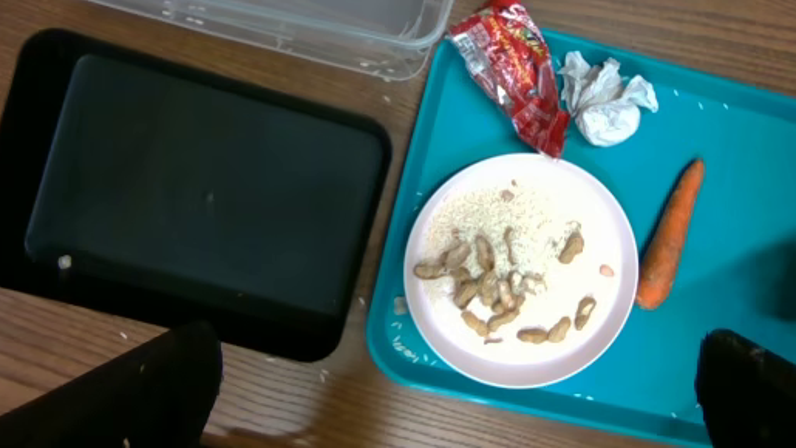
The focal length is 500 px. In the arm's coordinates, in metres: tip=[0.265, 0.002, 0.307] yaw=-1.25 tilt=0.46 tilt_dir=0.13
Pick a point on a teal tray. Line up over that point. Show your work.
Teal tray: pixel (784, 149)
Going straight down, the gripper lands at: (422, 214)
Gap right in the image ≈ 0.311 m
Gap up in the image ≈ 0.056 m
Image right, in the arm's axes = (cos(yaw), sin(yaw)) = (cos(-1.25), sin(-1.25)) = (0.315, -0.949)
Image up, in the arm's axes = (-sin(yaw), cos(yaw)) = (0.949, 0.315)
Move = gap right × image right + gap up × image up = 0.311 × (0.315, -0.949) + 0.056 × (0.949, 0.315) = (0.151, -0.277) m
Goal = tip + move = (0.265, 0.002) + (0.151, -0.277) = (0.416, -0.275) m
Distance to move = √(0.151² + (-0.277)²) = 0.315 m
Lined up already (within 0.02 m)? 0.315 ≥ 0.02, so no
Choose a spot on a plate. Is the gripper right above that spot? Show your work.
Plate: pixel (501, 369)
Going straight down, the gripper lands at: (422, 214)
Gap right in the image ≈ 0.065 m
Gap up in the image ≈ -0.126 m
Image right, in the arm's axes = (cos(yaw), sin(yaw)) = (cos(-1.25), sin(-1.25)) = (0.315, -0.949)
Image up, in the arm's axes = (-sin(yaw), cos(yaw)) = (0.949, 0.315)
Move = gap right × image right + gap up × image up = 0.065 × (0.315, -0.949) + (-0.126) × (0.949, 0.315) = (-0.099, -0.101) m
Goal = tip + move = (0.265, 0.002) + (-0.099, -0.101) = (0.166, -0.099) m
Distance to move = √((-0.099)² + (-0.101)²) = 0.141 m
Lined up (within 0.02 m)? 0.141 ≥ 0.02, so no
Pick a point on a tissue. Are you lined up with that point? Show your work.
Tissue: pixel (605, 102)
Going straight down, the gripper lands at: (422, 214)
Gap right in the image ≈ 0.141 m
Gap up in the image ≈ 0.087 m
Image right, in the arm's axes = (cos(yaw), sin(yaw)) = (cos(-1.25), sin(-1.25)) = (0.315, -0.949)
Image up, in the arm's axes = (-sin(yaw), cos(yaw)) = (0.949, 0.315)
Move = gap right × image right + gap up × image up = 0.141 × (0.315, -0.949) + 0.087 × (0.949, 0.315) = (0.127, -0.106) m
Goal = tip + move = (0.265, 0.002) + (0.127, -0.106) = (0.392, -0.104) m
Distance to move = √(0.127² + (-0.106)²) = 0.165 m
Lined up (within 0.02 m)? 0.165 ≥ 0.02, so no
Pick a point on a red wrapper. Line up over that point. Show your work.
Red wrapper: pixel (498, 40)
Going straight down, the gripper lands at: (422, 214)
Gap right in the image ≈ 0.057 m
Gap up in the image ≈ 0.133 m
Image right, in the arm's axes = (cos(yaw), sin(yaw)) = (cos(-1.25), sin(-1.25)) = (0.315, -0.949)
Image up, in the arm's axes = (-sin(yaw), cos(yaw)) = (0.949, 0.315)
Move = gap right × image right + gap up × image up = 0.057 × (0.315, -0.949) + 0.133 × (0.949, 0.315) = (0.144, -0.012) m
Goal = tip + move = (0.265, 0.002) + (0.144, -0.012) = (0.409, -0.010) m
Distance to move = √(0.144² + (-0.012)²) = 0.144 m
Lined up already (within 0.02 m)? 0.144 ≥ 0.02, so no
